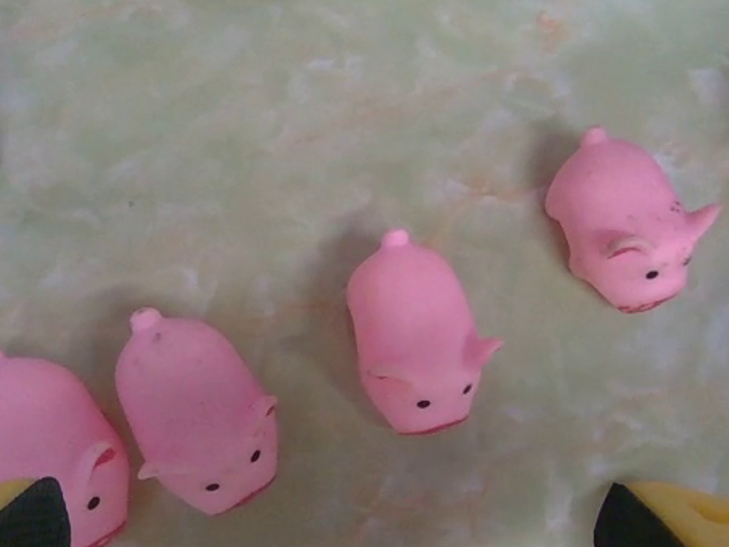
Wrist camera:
Please report the distance between the lens and the surface at 399,68. (Unit: millimeters) Format: JSON
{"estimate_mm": 199}
Please give distance of the surface at 432,63 from the surface at 683,415. (Unit: millimeters) Format: JSON
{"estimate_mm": 127}
Estimate depth: the surface at 683,415. (Unit: millimeters) Format: JSON
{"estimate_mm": 179}
How far away does the surface at 432,63 sit from the point where this was shot in millimeters? Format: JSON
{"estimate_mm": 201}
How far from the camera would you say the surface at 638,97 is in millimeters? Format: JSON
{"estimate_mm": 209}
